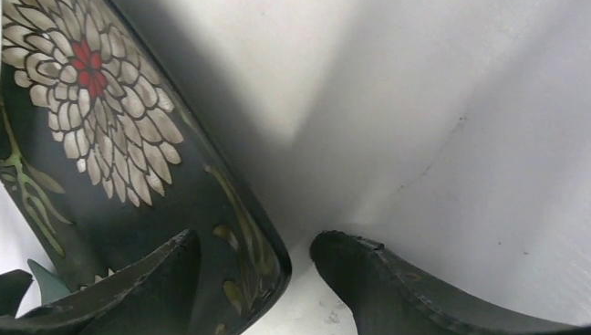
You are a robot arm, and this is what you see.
1. Which is closest to the camera between pixel (x=208, y=260) and pixel (x=311, y=195)? Return JSON.
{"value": "pixel (x=311, y=195)"}
2. What's the distance from my viewpoint to pixel (x=408, y=92)? Use inches. Return JSON.
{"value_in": 4.5}
3. Estimate depth: pixel (x=237, y=54). Use inches. Return JSON.
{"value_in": 5.7}
4. Kindly provide the distance between pixel (x=374, y=328) and pixel (x=311, y=195). Use inches. Return JSON.
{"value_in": 2.1}
5. Pixel (x=159, y=3): less than 10 inches from camera? Return JSON.
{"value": true}
6. Range to pixel (x=374, y=328)? Use inches. Return JSON.
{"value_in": 4.2}
